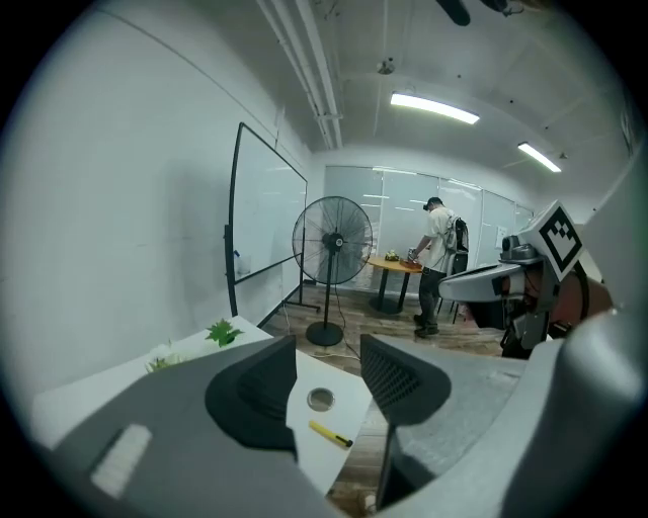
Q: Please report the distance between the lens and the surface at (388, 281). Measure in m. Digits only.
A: 2.73
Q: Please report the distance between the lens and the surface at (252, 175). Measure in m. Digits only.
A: 0.77
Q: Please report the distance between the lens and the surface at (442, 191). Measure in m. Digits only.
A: 2.23
